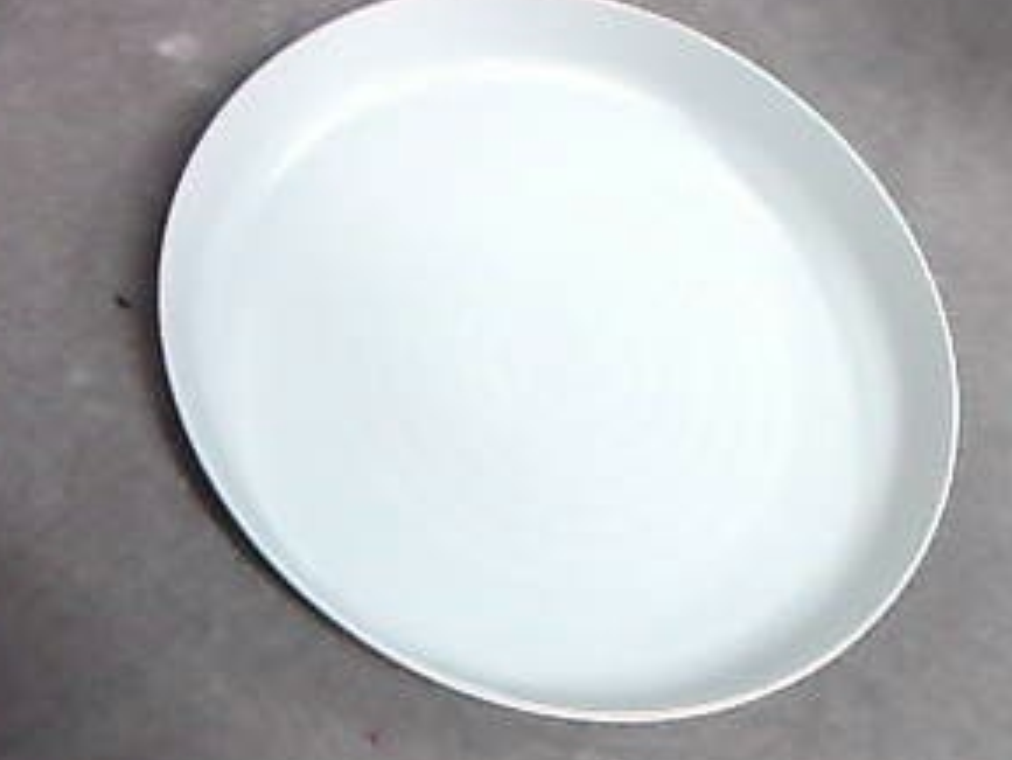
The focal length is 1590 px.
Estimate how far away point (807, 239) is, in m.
0.406
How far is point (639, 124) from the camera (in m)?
0.402
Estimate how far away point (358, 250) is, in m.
0.365
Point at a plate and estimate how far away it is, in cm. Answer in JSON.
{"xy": [558, 344], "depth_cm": 37.5}
